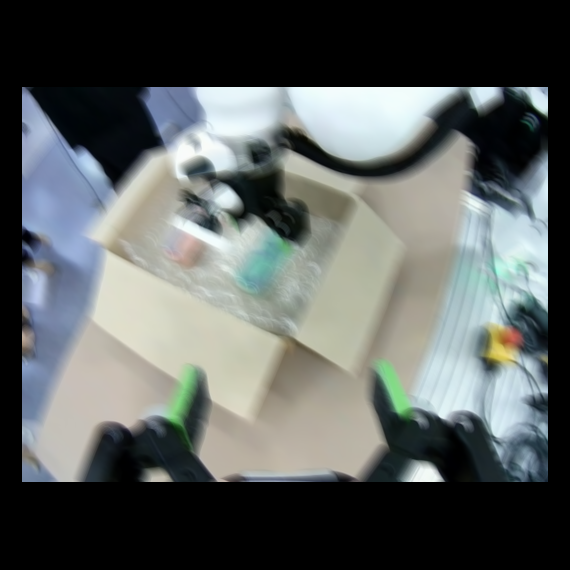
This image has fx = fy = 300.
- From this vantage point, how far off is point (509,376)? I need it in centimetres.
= 56.7
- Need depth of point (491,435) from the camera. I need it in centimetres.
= 51.6
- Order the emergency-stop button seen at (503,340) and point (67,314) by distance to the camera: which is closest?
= emergency-stop button seen at (503,340)
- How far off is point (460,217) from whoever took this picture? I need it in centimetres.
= 55.7
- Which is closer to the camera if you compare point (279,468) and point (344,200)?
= point (279,468)
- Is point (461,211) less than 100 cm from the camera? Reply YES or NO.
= YES
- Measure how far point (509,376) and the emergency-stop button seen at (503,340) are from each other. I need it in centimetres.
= 13.1
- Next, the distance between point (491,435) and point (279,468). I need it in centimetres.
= 50.8
